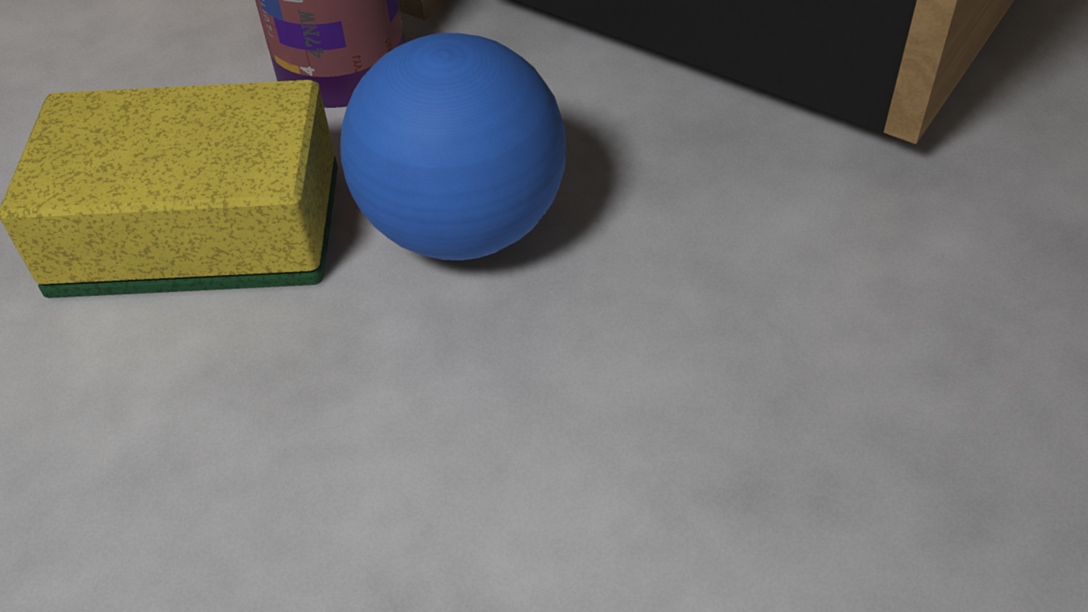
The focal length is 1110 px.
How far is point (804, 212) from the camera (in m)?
0.386
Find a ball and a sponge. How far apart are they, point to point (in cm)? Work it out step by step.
Ball: at (453, 146), depth ≈ 32.4 cm
Sponge: at (175, 189), depth ≈ 34.5 cm
Offset in the image plane ≈ 8.9 cm
Depth offset = 34.5 − 32.4 = 2.1 cm
Total distance = √(offset in the image plane² + depth offset²) = √(8.9² + 2.1²) = 9.1 cm
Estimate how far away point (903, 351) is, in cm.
34.4
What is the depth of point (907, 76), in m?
0.372
